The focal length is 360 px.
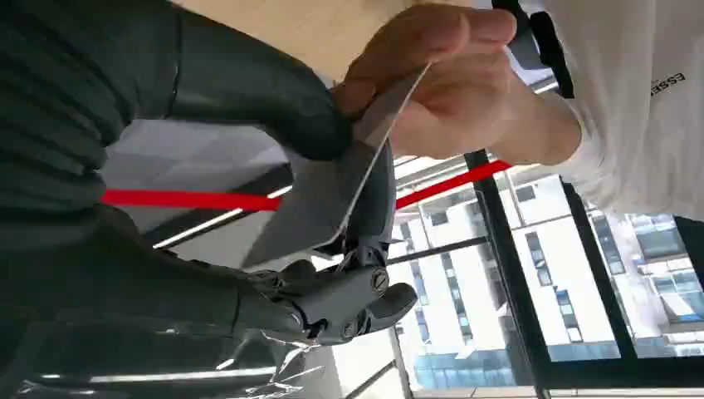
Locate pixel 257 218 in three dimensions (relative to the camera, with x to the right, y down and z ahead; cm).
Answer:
(-99.8, 16.8, 378.2)

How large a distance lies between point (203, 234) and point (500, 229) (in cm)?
327.7

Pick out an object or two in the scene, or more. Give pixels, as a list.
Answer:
- card [333, 194]

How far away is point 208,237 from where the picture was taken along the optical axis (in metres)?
4.217

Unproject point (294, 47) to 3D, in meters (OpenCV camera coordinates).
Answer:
(-0.086, -0.228, 0.528)

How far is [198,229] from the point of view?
166.80 inches

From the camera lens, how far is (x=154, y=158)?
2.616 metres

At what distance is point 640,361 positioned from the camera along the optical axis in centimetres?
254.6

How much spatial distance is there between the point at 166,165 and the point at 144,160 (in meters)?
0.199

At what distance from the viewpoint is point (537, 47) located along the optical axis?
32.51 inches

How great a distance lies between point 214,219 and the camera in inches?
160.39

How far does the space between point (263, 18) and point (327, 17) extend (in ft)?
0.285

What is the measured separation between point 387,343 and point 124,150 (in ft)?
10.360

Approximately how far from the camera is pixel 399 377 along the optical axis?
394.6 centimetres

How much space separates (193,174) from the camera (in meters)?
3.161
